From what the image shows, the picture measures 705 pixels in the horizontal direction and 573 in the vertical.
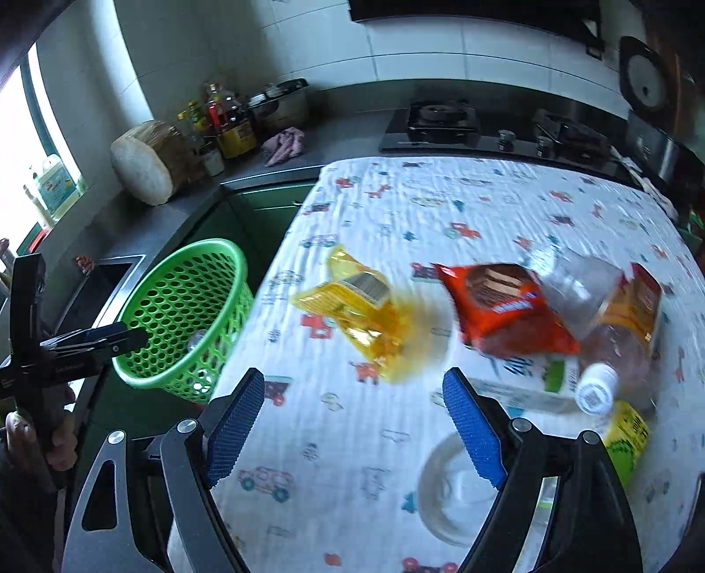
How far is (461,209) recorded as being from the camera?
1.118 feet

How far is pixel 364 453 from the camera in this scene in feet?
0.605

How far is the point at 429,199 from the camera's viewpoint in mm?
366

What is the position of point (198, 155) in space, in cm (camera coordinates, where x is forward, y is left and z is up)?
(64.5, 46.8, 44.0)

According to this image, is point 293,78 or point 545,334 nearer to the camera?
point 545,334

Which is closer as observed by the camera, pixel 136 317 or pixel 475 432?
pixel 475 432

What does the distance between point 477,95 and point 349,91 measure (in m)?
0.467

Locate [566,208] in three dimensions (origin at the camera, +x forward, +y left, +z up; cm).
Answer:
(30.6, -33.4, 14.3)

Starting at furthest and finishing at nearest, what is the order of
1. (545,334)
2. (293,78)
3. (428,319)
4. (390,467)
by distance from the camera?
(293,78), (428,319), (390,467), (545,334)

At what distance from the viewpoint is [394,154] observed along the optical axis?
1.714ft

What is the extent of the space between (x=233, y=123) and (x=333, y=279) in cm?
76.6

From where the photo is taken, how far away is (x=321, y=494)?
0.169 m

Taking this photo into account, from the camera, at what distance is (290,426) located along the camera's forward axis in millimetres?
209

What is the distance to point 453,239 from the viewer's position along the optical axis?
306 millimetres

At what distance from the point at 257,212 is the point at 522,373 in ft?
2.426

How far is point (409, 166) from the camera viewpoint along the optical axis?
44.7cm

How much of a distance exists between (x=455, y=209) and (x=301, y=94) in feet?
2.516

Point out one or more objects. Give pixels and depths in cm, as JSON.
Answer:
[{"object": "tablecloth", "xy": [441, 207], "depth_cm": 34.9}, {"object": "yellow wrapper", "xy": [357, 309], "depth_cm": 21.5}, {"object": "lid", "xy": [445, 489], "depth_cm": 15.4}]
